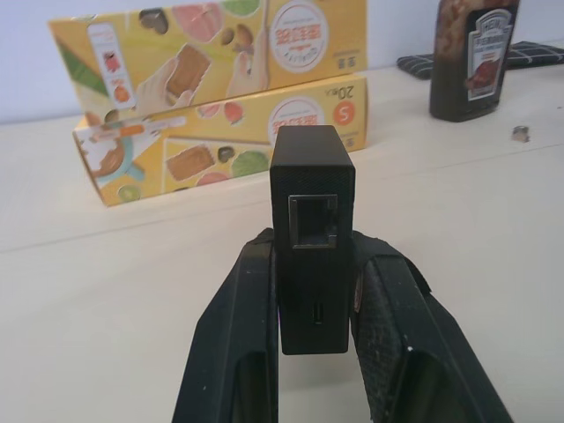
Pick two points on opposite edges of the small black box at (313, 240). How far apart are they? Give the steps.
Physical span ~ 1.8 cm
Opposite edges: (275, 240), (352, 240)
Span in the image = 352 - 275 = 77 px
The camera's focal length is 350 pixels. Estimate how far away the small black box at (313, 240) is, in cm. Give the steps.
Distance from the camera = focal length * physical span / span in the image = 350 * 1.8 / 77 = 8.2 cm
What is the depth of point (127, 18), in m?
0.206
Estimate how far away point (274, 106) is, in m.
0.256
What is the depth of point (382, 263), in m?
0.074
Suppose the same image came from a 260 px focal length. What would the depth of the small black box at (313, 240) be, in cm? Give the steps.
Distance from the camera = focal length * physical span / span in the image = 260 * 1.8 / 77 = 6.1 cm
